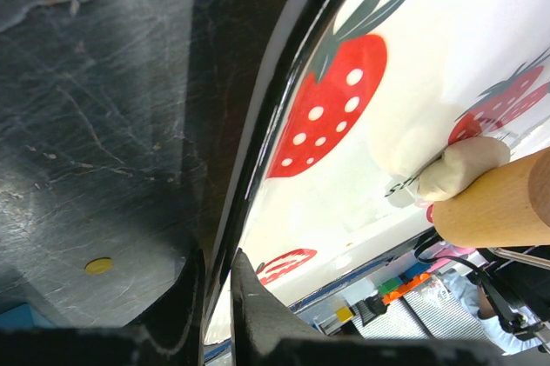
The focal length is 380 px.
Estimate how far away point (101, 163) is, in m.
0.080
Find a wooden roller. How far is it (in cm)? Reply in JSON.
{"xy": [521, 206], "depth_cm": 15.8}
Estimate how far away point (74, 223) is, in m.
0.092
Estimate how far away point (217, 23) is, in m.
0.065
